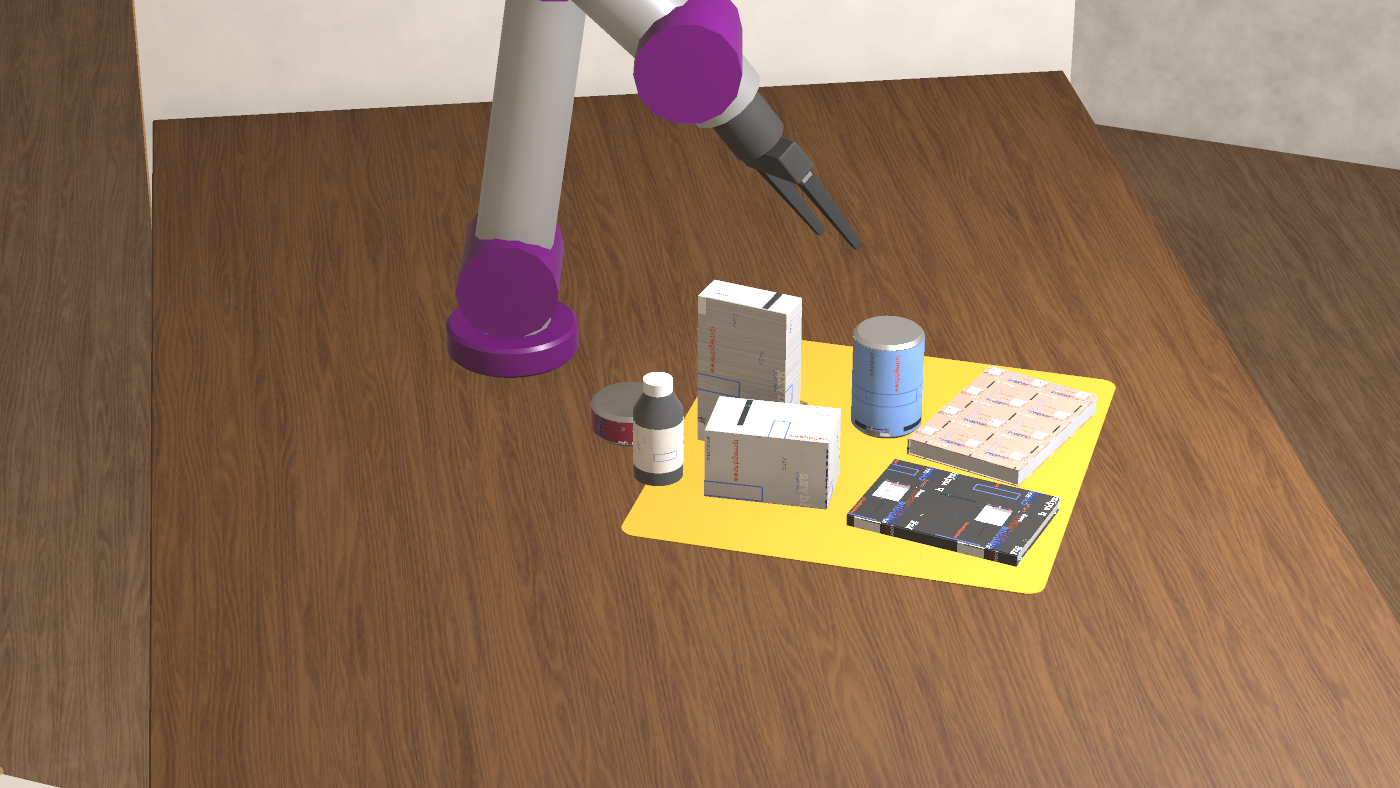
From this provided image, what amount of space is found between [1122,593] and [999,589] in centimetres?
11.8

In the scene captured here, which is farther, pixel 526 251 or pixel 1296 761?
pixel 526 251

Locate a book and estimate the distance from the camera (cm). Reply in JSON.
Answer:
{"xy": [1003, 425], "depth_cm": 343.1}

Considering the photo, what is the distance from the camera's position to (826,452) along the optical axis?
3285mm

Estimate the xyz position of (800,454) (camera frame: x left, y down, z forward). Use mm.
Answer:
(-100, 60, 3292)

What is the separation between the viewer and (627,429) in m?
3.42

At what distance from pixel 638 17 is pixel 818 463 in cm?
48.9

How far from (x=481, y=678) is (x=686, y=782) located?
0.25m

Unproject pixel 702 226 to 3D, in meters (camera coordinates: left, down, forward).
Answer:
(-0.003, -0.197, 3.894)

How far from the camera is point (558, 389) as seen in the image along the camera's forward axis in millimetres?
3540

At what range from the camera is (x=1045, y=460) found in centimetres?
340.4

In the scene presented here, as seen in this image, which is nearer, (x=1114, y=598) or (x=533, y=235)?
(x=1114, y=598)

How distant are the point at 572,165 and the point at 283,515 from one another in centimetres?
87.8

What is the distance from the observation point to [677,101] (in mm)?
3353

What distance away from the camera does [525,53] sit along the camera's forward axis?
11.199ft

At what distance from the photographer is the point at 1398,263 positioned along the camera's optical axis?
214.42 inches

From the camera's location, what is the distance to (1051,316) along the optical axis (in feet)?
12.12
